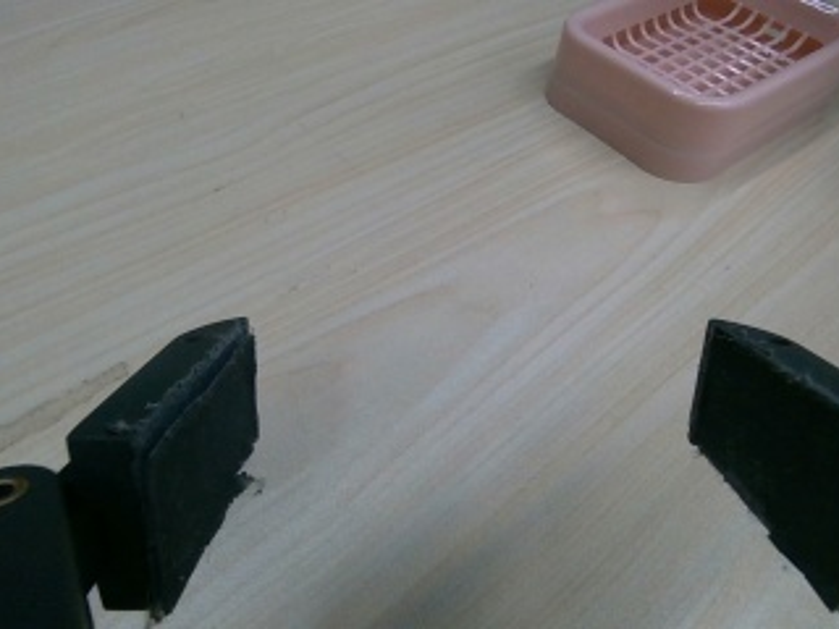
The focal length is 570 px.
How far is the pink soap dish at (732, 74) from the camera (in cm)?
24.6
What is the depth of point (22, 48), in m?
0.269
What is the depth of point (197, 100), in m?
0.249
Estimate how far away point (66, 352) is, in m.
0.172
